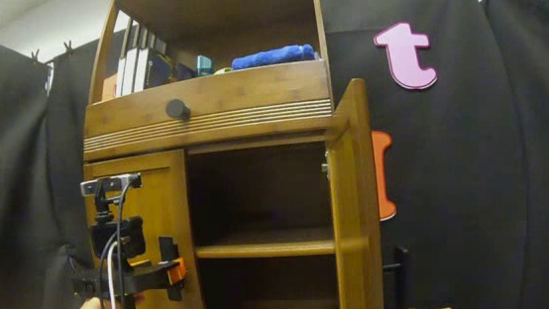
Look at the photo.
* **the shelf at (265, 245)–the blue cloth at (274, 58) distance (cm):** 43.6
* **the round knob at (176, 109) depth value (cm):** 59.0
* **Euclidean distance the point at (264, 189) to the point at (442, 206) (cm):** 56.9
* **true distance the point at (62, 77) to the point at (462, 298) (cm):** 208.3
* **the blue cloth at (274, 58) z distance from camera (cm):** 64.1
